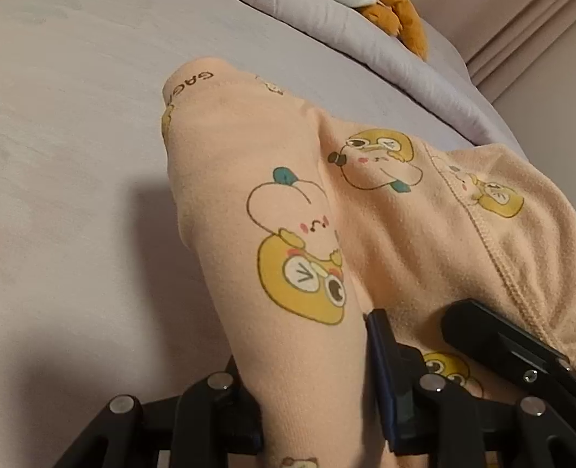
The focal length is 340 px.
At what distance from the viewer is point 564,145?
1103 millimetres

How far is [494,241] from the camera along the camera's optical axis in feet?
0.385

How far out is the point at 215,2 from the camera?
0.432 m

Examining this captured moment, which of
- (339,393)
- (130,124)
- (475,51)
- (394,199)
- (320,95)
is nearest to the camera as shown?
(339,393)

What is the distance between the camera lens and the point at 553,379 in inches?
3.17

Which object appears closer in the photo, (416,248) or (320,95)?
(416,248)

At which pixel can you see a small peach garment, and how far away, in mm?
(311, 228), 107 mm

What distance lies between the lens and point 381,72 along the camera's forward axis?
0.573 m

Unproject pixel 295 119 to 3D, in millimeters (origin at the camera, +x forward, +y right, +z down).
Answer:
(141, 2, -49)

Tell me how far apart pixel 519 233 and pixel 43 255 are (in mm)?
225

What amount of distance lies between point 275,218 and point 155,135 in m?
0.172

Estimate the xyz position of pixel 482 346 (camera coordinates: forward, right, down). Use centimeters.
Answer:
(9.9, 6.6, 3.9)

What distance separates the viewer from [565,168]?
110.1 centimetres

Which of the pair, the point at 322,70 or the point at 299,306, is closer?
the point at 299,306

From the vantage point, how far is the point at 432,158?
148 millimetres

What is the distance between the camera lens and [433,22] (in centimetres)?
116.3

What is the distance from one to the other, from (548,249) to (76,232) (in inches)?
8.95

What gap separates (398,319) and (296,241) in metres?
0.053
